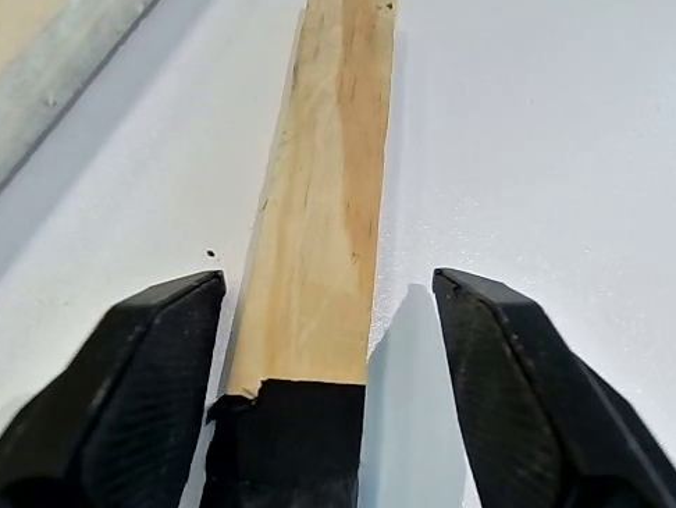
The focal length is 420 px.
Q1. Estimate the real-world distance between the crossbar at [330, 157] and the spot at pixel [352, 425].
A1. around 6.4 centimeters

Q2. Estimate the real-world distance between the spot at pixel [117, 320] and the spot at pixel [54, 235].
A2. around 5.7 centimeters

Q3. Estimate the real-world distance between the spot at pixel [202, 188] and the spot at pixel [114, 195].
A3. around 2.4 centimeters

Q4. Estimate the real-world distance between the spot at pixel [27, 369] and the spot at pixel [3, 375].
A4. around 0.5 centimeters

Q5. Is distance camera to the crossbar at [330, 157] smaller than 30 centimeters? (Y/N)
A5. Y

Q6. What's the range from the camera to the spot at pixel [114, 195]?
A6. around 11.6 centimeters

